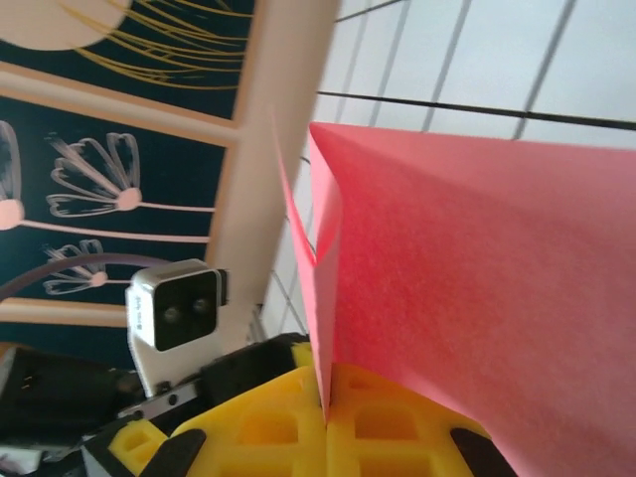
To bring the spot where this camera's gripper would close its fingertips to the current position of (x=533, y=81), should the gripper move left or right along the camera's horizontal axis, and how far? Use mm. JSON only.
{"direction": "right", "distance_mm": 130}

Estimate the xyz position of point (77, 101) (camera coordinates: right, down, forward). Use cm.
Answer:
(-34.0, -19.9, 55.0)

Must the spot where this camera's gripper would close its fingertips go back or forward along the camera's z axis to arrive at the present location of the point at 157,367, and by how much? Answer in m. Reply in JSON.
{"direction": "forward", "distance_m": 0.129}

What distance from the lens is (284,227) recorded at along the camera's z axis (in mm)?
663

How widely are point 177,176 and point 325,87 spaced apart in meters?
0.27

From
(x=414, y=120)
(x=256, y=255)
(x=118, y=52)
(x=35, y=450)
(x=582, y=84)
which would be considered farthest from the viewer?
(x=256, y=255)

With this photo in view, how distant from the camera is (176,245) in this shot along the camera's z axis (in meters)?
0.66

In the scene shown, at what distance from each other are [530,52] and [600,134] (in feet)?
0.26

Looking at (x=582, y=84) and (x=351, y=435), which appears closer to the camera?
(x=351, y=435)

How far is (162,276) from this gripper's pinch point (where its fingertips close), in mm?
147

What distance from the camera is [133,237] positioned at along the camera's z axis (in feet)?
2.09

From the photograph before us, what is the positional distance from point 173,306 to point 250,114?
0.47m

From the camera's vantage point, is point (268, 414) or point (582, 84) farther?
point (582, 84)

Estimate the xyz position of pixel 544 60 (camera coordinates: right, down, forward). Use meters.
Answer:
(0.136, -0.109, 0.233)

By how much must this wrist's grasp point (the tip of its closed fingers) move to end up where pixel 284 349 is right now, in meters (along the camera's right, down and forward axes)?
(-0.023, 0.034, 0.157)

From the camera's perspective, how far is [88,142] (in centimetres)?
57.1

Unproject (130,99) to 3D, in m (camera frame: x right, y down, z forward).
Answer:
(-0.273, -0.208, 0.568)

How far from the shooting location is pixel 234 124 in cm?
61.9

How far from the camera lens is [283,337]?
26.2 cm

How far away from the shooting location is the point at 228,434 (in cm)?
6.2

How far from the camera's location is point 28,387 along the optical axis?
22.4 cm

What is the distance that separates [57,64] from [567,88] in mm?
605

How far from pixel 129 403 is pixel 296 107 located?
50.2 cm

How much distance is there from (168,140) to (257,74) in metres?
0.17

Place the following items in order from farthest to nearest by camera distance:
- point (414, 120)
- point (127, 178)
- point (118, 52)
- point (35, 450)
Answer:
point (127, 178) > point (118, 52) > point (414, 120) > point (35, 450)

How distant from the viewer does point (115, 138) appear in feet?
1.90

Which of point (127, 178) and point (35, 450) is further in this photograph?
point (127, 178)
